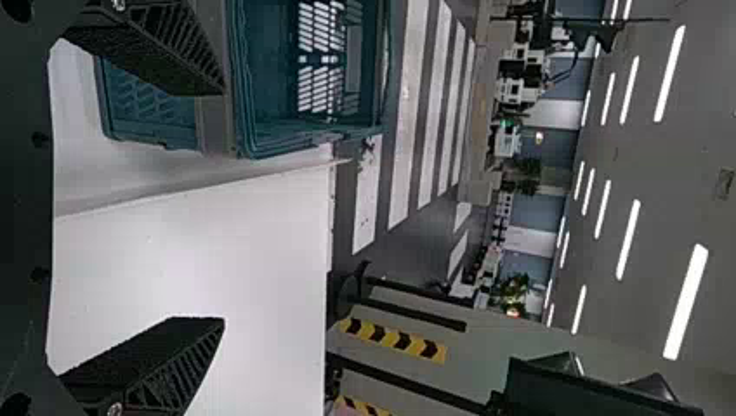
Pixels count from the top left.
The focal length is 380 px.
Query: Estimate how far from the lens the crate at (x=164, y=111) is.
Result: 1.1 feet
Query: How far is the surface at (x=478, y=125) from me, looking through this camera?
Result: 22.7 feet
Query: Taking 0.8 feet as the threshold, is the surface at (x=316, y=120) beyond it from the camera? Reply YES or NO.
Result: YES
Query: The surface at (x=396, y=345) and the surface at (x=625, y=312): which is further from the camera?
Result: the surface at (x=625, y=312)
